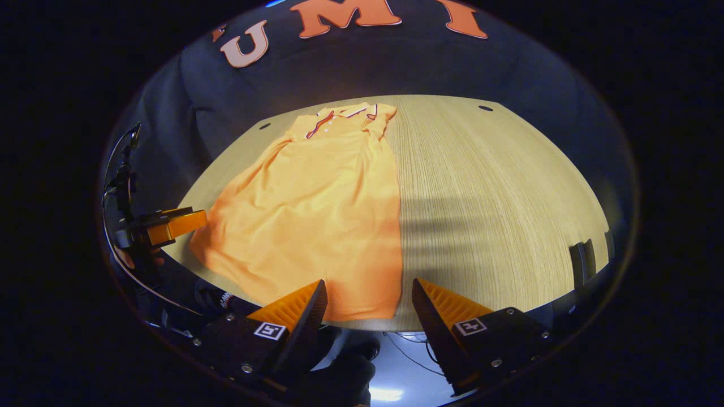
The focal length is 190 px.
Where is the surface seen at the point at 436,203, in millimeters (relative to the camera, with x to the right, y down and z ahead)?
(91, -6, 211)

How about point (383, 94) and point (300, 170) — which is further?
point (383, 94)

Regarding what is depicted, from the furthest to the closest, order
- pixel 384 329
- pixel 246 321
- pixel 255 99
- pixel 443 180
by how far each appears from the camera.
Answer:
1. pixel 255 99
2. pixel 443 180
3. pixel 384 329
4. pixel 246 321

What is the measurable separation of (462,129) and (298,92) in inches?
25.00

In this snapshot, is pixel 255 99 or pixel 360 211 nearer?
pixel 360 211

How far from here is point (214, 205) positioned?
252 mm

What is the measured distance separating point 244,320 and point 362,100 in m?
0.711

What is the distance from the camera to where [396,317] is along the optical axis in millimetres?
137

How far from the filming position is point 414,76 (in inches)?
18.42

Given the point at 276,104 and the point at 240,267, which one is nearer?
the point at 240,267

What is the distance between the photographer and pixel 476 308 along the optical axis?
0.081 meters

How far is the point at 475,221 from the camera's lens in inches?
7.27

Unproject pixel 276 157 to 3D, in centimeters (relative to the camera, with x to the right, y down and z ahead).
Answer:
(-17.6, -11.6, 32.6)

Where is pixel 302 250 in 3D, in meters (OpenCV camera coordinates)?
(-0.068, 0.054, 0.192)

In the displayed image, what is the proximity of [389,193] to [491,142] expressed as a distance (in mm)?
268

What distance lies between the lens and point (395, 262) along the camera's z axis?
0.566 feet

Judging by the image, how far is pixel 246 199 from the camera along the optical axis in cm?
25.9

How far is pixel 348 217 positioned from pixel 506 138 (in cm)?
40.1

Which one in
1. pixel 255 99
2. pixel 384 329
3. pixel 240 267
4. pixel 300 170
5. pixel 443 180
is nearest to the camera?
pixel 384 329

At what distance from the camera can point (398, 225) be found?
7.83 inches

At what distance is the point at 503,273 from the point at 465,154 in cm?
22.6

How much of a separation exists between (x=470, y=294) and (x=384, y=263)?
0.096m

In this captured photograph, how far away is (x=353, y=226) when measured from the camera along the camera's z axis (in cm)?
20.4
